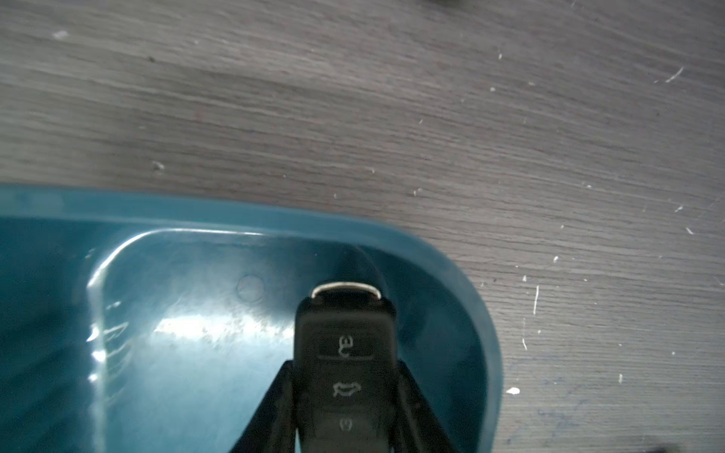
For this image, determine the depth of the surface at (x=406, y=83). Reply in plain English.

In camera coordinates, the surface at (x=406, y=83) has a depth of 114 millimeters.

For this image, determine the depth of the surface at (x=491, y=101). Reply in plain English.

In camera coordinates, the surface at (x=491, y=101) has a depth of 121 millimeters.

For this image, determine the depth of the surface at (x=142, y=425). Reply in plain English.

In camera coordinates, the surface at (x=142, y=425) has a depth of 114 millimeters.

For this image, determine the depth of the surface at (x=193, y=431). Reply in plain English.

In camera coordinates, the surface at (x=193, y=431) has a depth of 120 millimeters.

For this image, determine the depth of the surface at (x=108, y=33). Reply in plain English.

In camera coordinates, the surface at (x=108, y=33) has a depth of 95 millimeters.

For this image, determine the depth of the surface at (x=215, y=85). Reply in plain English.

In camera coordinates, the surface at (x=215, y=85) has a depth of 103 millimeters.

